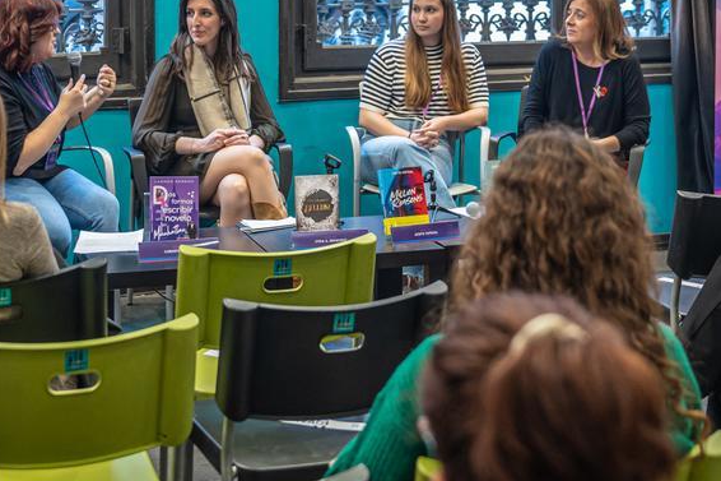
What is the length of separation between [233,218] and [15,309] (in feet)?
6.80

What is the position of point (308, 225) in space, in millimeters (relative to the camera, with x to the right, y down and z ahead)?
(-140, -42, 4030)

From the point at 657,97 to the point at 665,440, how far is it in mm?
5748

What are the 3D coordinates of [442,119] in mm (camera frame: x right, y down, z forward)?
(323, -475, 5777)

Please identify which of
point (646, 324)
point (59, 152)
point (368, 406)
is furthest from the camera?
point (59, 152)

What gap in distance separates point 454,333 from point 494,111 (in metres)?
5.21

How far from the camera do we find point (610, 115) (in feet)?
18.9

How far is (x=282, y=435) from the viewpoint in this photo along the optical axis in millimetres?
3226

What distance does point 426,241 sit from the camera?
3935 mm

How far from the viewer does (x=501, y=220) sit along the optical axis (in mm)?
2158

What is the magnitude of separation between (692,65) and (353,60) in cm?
160

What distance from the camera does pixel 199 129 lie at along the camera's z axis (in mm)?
5505

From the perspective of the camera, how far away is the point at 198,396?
11.1 ft

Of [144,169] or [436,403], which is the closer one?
[436,403]

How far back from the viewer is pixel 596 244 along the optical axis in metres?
2.11

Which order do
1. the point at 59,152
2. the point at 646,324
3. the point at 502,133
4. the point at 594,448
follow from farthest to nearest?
the point at 502,133
the point at 59,152
the point at 646,324
the point at 594,448

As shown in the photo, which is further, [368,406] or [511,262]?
[368,406]

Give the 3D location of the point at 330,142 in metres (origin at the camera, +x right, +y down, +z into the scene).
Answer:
(-0.13, -0.42, 6.29)

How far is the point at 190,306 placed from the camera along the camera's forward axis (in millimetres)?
3365

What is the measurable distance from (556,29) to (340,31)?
41.2 inches

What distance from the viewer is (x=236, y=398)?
9.35 ft

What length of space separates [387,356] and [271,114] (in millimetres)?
2781

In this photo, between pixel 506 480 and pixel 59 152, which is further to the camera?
pixel 59 152
